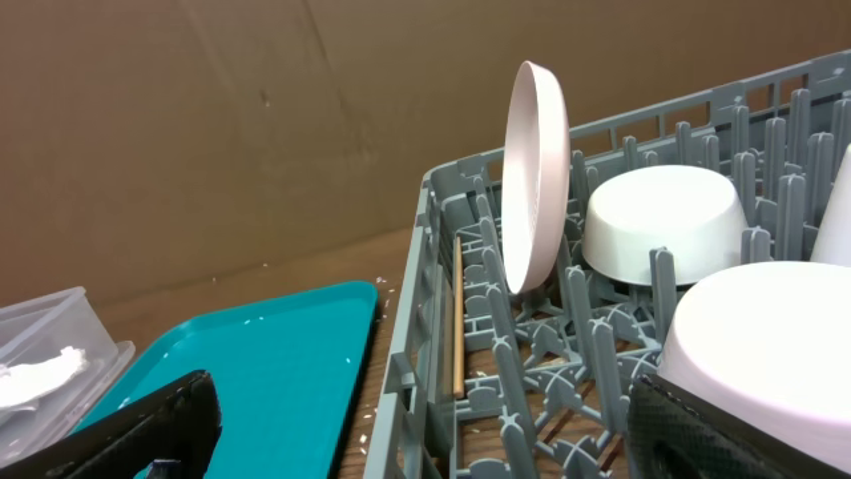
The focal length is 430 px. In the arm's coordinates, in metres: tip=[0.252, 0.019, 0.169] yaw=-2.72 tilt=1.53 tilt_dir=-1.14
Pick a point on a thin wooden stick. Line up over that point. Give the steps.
Thin wooden stick: at (458, 313)
Spot straight below the gripper: below the image
Offset right in the image ≈ -0.019 m
Offset up in the image ≈ 0.244 m
Image right, in the arm's axes = (cos(yaw), sin(yaw)) = (cos(-2.72), sin(-2.72)) = (-0.912, -0.409)
Image up, in the arm's axes = (-sin(yaw), cos(yaw)) = (0.409, -0.912)
Move = offset right × image right + offset up × image up = -0.019 × (-0.912, -0.409) + 0.244 × (0.409, -0.912) = (0.117, -0.215) m
Goal = tip + move = (0.252, 0.019) + (0.117, -0.215) = (0.369, -0.196) m
Length of the move = √(0.117² + (-0.215)²) = 0.245 m
Lined up already (within 0.02 m)? 0.245 ≥ 0.02, so no
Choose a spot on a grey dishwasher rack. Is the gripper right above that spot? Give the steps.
Grey dishwasher rack: at (439, 288)
Spot straight below the gripper: below the image
Offset right in the image ≈ -0.027 m
Offset up in the image ≈ 0.238 m
Image right, in the arm's axes = (cos(yaw), sin(yaw)) = (cos(-2.72), sin(-2.72)) = (-0.912, -0.409)
Image up, in the arm's axes = (-sin(yaw), cos(yaw)) = (0.409, -0.912)
Move = offset right × image right + offset up × image up = -0.027 × (-0.912, -0.409) + 0.238 × (0.409, -0.912) = (0.122, -0.206) m
Goal = tip + move = (0.252, 0.019) + (0.122, -0.206) = (0.374, -0.187) m
Length of the move = √(0.122² + (-0.206)²) = 0.239 m
Lined up (within 0.02 m)? 0.239 ≥ 0.02, so no
